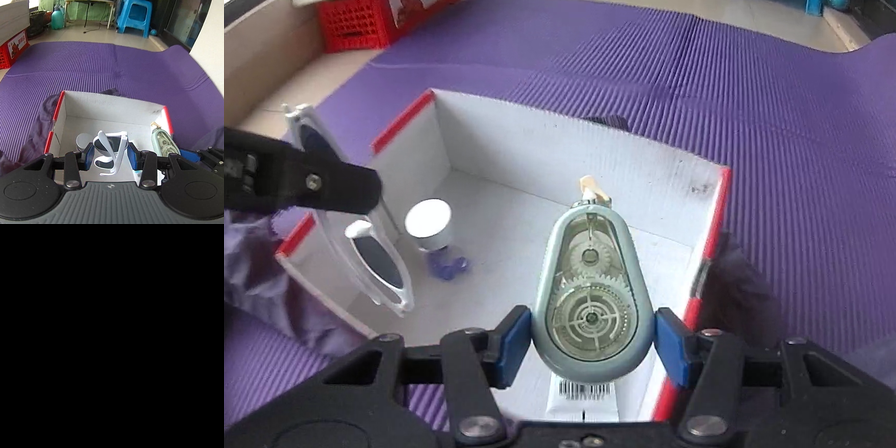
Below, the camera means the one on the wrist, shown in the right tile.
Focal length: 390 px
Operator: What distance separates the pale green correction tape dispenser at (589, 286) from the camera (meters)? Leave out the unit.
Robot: 0.14
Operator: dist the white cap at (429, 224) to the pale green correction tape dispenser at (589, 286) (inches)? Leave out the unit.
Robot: 8
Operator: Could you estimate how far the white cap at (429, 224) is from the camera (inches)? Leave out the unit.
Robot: 11
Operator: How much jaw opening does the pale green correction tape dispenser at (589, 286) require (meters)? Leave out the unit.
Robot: 0.04
